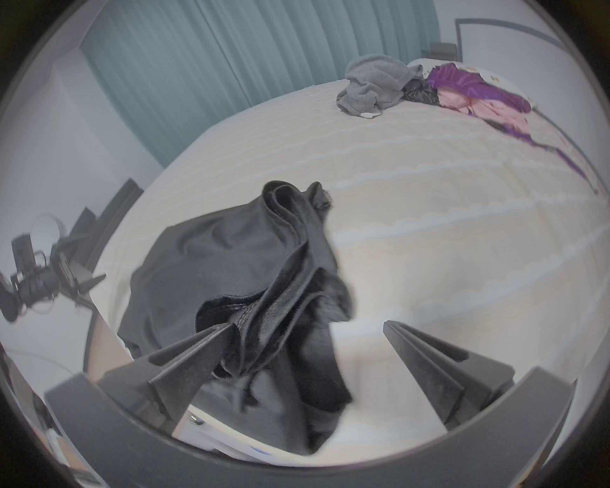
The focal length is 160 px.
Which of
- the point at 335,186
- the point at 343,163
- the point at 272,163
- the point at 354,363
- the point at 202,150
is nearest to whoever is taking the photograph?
the point at 354,363

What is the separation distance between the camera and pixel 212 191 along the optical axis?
0.939ft

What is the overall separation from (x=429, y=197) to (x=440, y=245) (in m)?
0.056

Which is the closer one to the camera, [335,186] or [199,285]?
[199,285]

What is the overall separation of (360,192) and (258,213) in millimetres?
114

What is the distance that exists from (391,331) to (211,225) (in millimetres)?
224

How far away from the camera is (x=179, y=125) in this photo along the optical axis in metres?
1.280

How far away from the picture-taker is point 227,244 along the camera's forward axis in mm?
170

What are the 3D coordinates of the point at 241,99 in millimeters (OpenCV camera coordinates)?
(-568, -1307, 1138)

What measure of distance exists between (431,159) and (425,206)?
0.306 feet

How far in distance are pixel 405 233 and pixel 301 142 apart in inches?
9.98

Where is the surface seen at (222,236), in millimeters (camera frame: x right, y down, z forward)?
(-96, -9, 181)

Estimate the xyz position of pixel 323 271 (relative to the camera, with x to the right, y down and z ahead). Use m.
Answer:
(0.014, 0.020, 0.119)

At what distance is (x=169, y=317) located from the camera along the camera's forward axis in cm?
13.9

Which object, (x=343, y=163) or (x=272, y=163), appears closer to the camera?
(x=343, y=163)

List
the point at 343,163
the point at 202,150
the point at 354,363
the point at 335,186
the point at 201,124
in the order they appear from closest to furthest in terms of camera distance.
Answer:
1. the point at 354,363
2. the point at 335,186
3. the point at 343,163
4. the point at 202,150
5. the point at 201,124

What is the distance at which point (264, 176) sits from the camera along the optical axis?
0.249m

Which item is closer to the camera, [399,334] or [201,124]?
[399,334]

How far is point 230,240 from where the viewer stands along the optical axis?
172mm

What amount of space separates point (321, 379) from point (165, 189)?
67.9cm

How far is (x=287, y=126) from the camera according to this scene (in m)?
0.366

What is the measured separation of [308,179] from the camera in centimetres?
20.9

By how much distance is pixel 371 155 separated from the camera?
201mm
